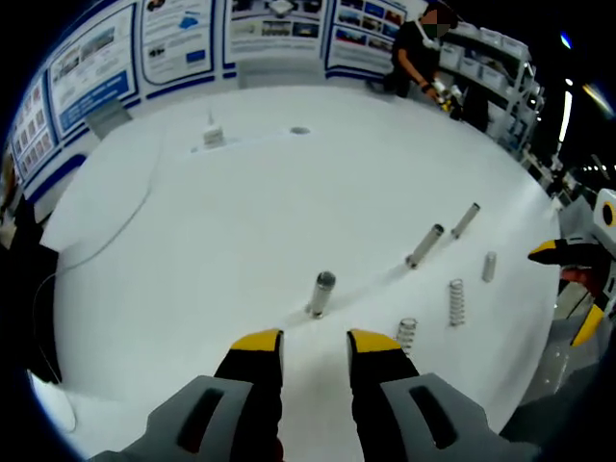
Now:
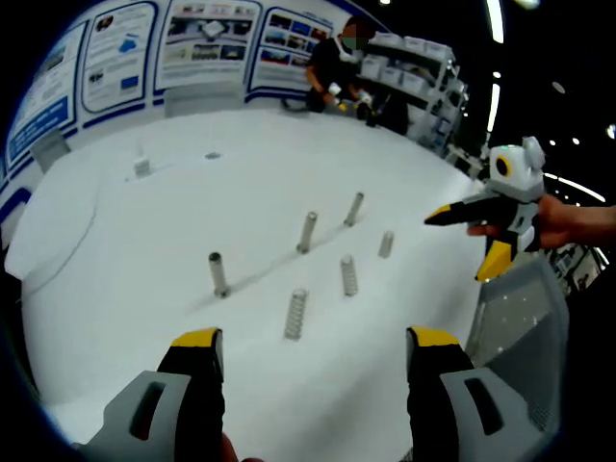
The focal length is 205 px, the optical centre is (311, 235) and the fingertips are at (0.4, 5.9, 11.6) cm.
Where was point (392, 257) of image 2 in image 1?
[494, 282]
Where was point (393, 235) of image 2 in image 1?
[495, 257]
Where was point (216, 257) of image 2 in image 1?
[328, 280]
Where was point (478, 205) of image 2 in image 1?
[578, 248]
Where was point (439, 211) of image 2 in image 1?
[544, 247]
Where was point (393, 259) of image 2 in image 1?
[495, 284]
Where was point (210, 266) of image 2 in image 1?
[315, 287]
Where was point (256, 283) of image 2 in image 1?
[359, 301]
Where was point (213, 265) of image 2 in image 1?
[320, 288]
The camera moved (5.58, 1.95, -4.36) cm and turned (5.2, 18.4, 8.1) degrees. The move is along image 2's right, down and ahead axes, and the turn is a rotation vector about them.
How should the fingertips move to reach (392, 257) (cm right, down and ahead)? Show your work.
Match in image 1: (494, 282)
Lens distortion: too large to triangulate
Estimated depth ≈ 29.7 cm
Right of the camera ≈ 12.4 cm
Down from the camera ≈ 3.4 cm
From the fingertips = (right, down, depth) - fingertips = (12.4, 3.4, 29.7) - (0.4, 5.9, 11.6) = (12.0, -2.5, 18.1) cm
Is that point where the fingertips would close? no
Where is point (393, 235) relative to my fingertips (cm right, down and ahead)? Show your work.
Match in image 1: (495, 257)
Lens distortion: too large to triangulate
Estimated depth ≈ 31.7 cm
Right of the camera ≈ 13.4 cm
Down from the camera ≈ 0.0 cm
From the fingertips = (right, down, depth) - fingertips = (13.4, 0.0, 31.7) - (0.4, 5.9, 11.6) = (13.0, -5.9, 20.1) cm
Is that point where the fingertips would close? no
